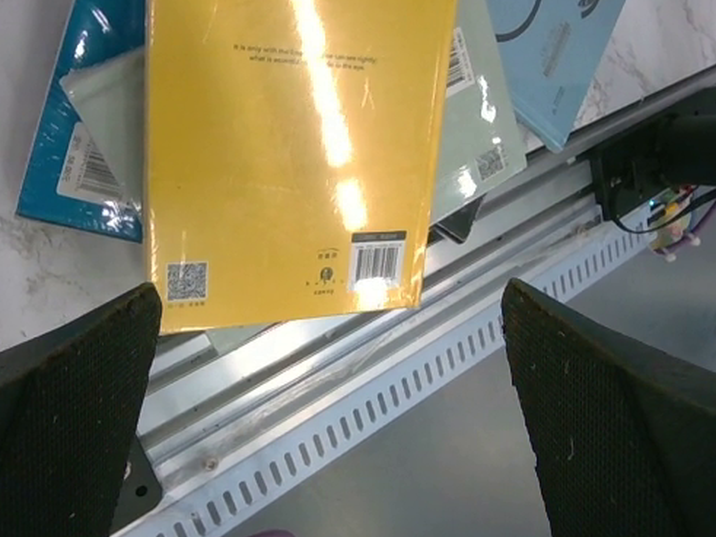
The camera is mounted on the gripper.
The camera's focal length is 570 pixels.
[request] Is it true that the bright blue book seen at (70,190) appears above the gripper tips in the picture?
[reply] yes
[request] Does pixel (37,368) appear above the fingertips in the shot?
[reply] no
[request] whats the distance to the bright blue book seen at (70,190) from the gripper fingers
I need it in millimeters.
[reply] 168 millimeters
